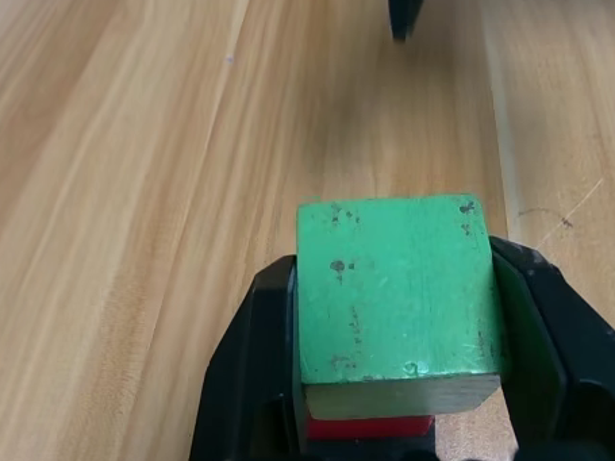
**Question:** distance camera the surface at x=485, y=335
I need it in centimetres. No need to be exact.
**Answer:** Approximately 11 centimetres

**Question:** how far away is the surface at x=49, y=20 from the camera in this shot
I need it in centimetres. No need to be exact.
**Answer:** Approximately 32 centimetres

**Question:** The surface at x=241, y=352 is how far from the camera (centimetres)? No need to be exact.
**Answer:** Approximately 9 centimetres

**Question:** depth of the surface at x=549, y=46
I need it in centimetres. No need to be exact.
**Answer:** Approximately 29 centimetres

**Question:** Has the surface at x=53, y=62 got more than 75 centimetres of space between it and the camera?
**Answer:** No

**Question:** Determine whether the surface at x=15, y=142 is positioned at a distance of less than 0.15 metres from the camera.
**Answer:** No

